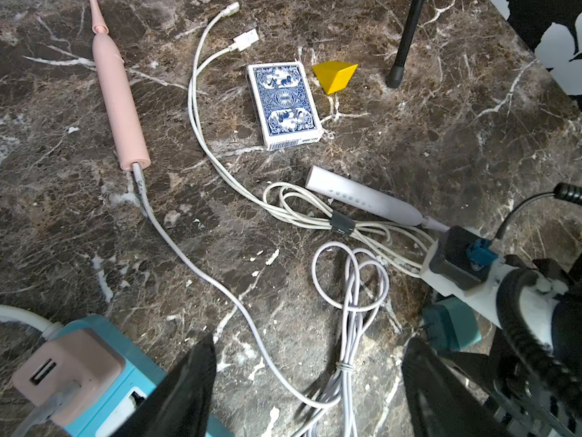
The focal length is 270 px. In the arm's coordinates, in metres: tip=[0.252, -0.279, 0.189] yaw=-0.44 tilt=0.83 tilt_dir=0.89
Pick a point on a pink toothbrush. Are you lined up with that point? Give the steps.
Pink toothbrush: pixel (109, 64)
Going straight down, the gripper lands at: (257, 316)
Error right in the image ~ -0.157 m
Error up in the image ~ 0.216 m
Image right, in the arm's axes = (cos(yaw), sin(yaw)) = (cos(-0.44), sin(-0.44)) = (0.905, -0.426)
Image up, in the arm's axes = (-sin(yaw), cos(yaw)) = (0.426, 0.905)
Move = error right * image right + error up * image up = -0.157 * (0.905, -0.426) + 0.216 * (0.426, 0.905) = (-0.050, 0.262) m
New position = tip + move = (0.252, -0.279) + (-0.050, 0.262) = (0.202, -0.017) m
Distance to move = sqrt((-0.050)**2 + 0.262**2) = 0.267 m
Lined up (within 0.02 m)? 0.267 >= 0.02, so no
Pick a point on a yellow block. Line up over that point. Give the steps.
Yellow block: pixel (334, 73)
Going straight down, the gripper lands at: (257, 316)
Error right in the image ~ 0.070 m
Error up in the image ~ 0.244 m
Image right, in the arm's axes = (cos(yaw), sin(yaw)) = (cos(-0.44), sin(-0.44)) = (0.905, -0.426)
Image up, in the arm's axes = (-sin(yaw), cos(yaw)) = (0.426, 0.905)
Move = error right * image right + error up * image up = 0.070 * (0.905, -0.426) + 0.244 * (0.426, 0.905) = (0.167, 0.191) m
New position = tip + move = (0.252, -0.279) + (0.167, 0.191) = (0.419, -0.088) m
Distance to move = sqrt(0.167**2 + 0.191**2) = 0.254 m
Lined up already (within 0.02 m)? 0.254 >= 0.02, so no
